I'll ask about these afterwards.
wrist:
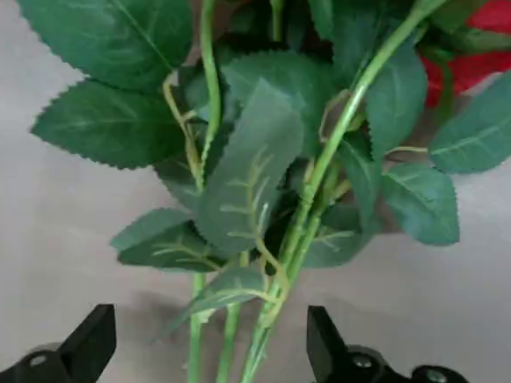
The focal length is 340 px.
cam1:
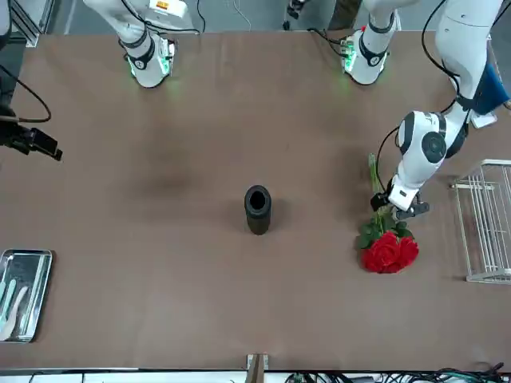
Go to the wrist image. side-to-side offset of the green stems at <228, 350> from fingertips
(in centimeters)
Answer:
0.7 cm right
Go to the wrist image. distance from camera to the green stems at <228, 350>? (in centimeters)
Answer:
17.2 cm
